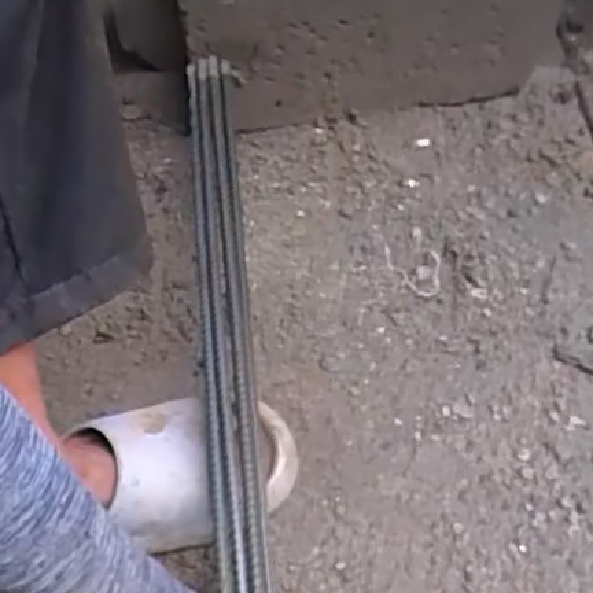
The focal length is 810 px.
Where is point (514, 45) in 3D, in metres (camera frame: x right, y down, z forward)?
(0.225, -0.259, 0.833)

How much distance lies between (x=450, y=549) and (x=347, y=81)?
47.0 cm

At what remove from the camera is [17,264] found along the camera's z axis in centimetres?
48.1

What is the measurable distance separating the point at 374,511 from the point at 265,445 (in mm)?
111

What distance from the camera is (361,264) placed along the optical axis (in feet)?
2.590

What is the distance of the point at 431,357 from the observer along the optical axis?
28.83 inches

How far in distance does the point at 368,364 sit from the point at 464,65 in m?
0.346

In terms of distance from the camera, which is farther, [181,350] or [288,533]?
[181,350]

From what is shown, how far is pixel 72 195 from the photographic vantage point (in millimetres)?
477

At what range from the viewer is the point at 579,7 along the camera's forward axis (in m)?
0.929

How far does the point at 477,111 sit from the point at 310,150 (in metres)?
0.200

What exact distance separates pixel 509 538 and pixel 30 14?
1.672ft

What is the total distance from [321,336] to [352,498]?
15.0cm

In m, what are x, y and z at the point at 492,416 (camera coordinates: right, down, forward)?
(0.166, 0.102, 0.697)

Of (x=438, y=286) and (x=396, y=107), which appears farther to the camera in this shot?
(x=396, y=107)

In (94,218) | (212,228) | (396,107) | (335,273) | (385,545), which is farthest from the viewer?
(396,107)

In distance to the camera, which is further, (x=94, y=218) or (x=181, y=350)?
(x=181, y=350)

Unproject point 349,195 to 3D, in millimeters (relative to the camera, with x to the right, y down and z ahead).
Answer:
(54, -104, 834)

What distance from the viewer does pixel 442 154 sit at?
85.3cm

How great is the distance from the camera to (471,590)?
62.1 cm

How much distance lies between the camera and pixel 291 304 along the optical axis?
0.766m

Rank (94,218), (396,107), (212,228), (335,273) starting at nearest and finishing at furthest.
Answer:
(94,218) < (212,228) < (335,273) < (396,107)

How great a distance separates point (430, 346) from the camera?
737 millimetres
